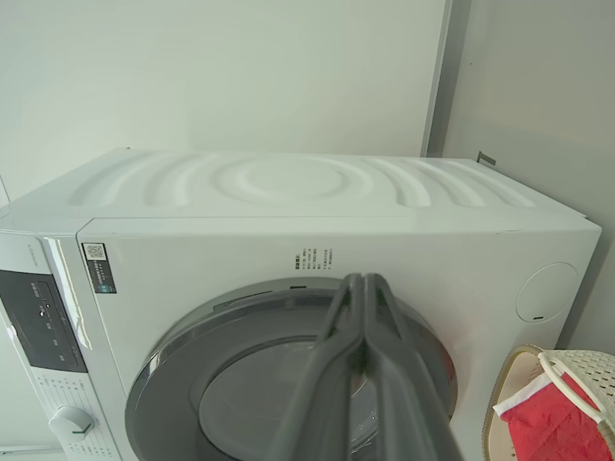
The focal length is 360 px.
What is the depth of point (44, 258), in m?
0.391
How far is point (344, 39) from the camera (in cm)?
84.6
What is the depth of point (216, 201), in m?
0.493
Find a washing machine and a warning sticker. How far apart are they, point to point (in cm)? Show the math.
Washing machine: at (165, 264), depth ≈ 41.0 cm
Warning sticker: at (313, 260), depth ≈ 44.6 cm
Difference in the image plane ≈ 16.4 cm
Depth difference = 44.6 - 41.0 = 3.6 cm
Total distance = sqrt(difference in the image plane^2 + depth difference^2) = sqrt(16.4^2 + 3.6^2) = 16.8 cm
